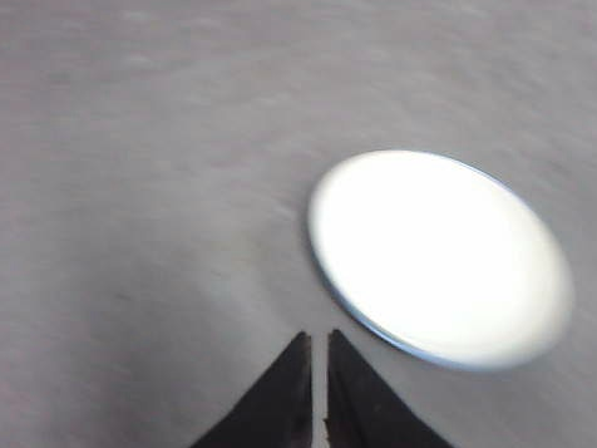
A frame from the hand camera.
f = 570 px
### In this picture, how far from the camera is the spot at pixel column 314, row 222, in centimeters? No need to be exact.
Approximately 49 cm.

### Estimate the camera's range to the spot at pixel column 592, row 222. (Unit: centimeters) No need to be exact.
Approximately 53 cm.

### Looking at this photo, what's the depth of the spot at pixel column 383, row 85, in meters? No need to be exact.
Approximately 0.61 m.

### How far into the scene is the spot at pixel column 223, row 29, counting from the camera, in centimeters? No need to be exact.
Approximately 63 cm.

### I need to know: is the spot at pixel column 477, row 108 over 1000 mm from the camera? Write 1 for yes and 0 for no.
0

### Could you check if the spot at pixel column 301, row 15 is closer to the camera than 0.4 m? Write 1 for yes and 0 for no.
0

